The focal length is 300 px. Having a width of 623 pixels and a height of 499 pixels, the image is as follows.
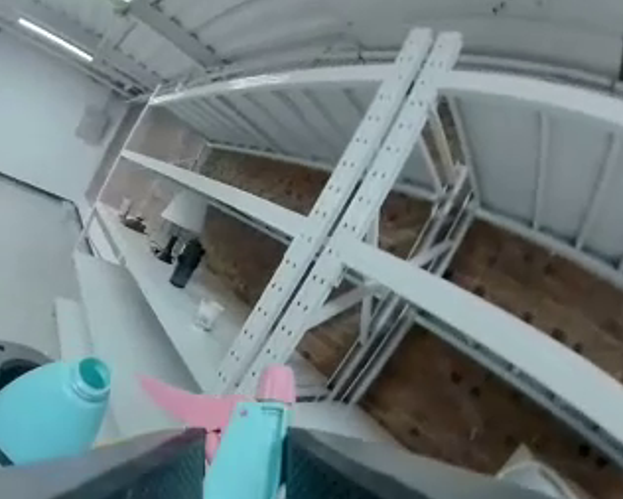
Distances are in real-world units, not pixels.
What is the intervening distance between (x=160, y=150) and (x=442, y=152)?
226.4 centimetres

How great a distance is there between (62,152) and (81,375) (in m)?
7.024

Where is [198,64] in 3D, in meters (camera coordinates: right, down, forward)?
(-1.188, -2.161, 3.002)

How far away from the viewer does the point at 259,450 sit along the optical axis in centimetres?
10.0

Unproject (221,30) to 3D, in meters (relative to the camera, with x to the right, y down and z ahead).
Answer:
(-0.761, -2.158, 2.516)

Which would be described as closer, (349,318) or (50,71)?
(349,318)

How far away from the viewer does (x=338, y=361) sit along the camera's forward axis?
47.43 inches

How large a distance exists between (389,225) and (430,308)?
89.0 cm

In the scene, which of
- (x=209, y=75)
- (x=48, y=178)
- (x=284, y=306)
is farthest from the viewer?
(x=48, y=178)

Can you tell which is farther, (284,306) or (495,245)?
(495,245)

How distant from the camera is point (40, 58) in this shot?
3.748 meters

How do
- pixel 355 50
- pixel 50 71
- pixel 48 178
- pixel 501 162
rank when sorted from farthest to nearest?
pixel 48 178, pixel 50 71, pixel 355 50, pixel 501 162

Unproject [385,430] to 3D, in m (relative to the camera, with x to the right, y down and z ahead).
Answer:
(0.287, 0.632, 0.958)

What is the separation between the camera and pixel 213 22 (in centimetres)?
242.0

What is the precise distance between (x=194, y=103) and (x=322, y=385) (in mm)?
1631

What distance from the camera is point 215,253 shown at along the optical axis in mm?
1937

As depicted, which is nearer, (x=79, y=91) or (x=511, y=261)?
(x=511, y=261)

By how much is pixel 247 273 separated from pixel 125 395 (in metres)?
0.947

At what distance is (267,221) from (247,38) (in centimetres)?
265.3

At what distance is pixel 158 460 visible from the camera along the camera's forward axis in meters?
0.068

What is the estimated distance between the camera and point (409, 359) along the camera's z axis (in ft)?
3.497

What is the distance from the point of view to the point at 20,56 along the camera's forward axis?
346.1 centimetres

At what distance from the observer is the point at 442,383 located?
3.203ft
